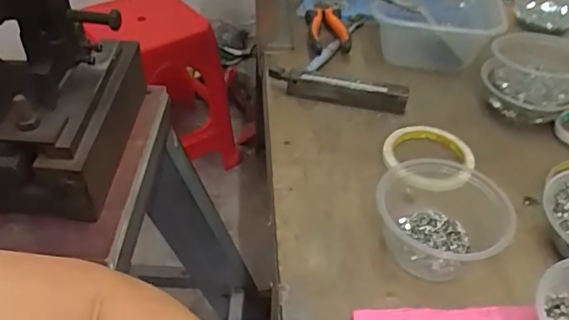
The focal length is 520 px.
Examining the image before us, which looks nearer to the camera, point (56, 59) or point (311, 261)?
point (311, 261)

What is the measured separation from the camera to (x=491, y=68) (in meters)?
0.649

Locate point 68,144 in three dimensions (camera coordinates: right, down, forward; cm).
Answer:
(-20.8, -1.5, 49.7)

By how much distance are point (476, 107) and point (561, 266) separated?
0.977ft

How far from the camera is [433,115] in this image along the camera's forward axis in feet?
2.105

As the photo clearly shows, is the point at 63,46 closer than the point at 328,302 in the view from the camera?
No

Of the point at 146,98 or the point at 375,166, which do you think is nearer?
the point at 375,166

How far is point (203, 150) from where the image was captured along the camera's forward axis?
1545mm

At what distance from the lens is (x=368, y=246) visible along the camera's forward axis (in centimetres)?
48.3

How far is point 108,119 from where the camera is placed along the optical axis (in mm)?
702

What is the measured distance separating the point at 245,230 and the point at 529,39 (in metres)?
1.013

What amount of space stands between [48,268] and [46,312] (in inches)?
1.18

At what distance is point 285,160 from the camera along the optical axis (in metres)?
0.569

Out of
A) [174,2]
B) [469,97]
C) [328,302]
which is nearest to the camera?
[328,302]

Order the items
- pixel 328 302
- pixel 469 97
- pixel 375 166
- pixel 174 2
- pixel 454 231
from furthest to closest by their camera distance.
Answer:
pixel 174 2 > pixel 469 97 > pixel 375 166 > pixel 454 231 > pixel 328 302

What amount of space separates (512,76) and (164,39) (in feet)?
2.758

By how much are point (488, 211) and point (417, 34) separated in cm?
26.7

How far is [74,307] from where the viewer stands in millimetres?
316

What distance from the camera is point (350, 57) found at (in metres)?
0.713

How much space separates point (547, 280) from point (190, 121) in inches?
47.81

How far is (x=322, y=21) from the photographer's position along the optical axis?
760mm

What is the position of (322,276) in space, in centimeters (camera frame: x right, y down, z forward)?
(3.4, 10.4, 46.4)

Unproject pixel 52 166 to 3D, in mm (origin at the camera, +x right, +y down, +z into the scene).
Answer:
(-223, 6, 497)
